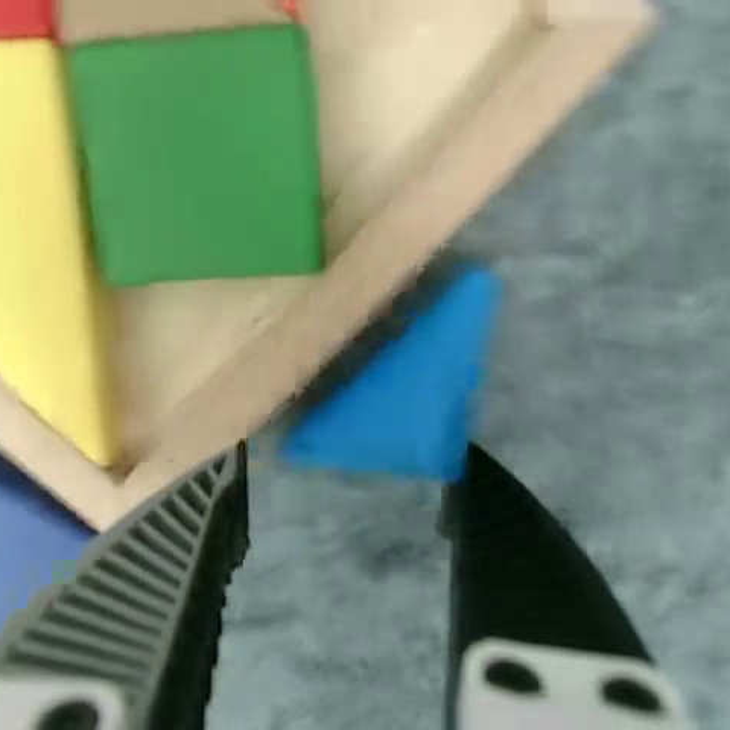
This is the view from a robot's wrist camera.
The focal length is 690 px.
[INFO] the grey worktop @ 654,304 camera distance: 11.7 centimeters
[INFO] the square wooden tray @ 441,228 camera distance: 10.9 centimeters
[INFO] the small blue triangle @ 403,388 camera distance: 11.3 centimeters
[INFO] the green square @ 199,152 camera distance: 10.5 centimeters
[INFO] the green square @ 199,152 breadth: 3.7 centimeters
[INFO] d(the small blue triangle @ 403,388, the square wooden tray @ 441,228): 2.6 centimeters
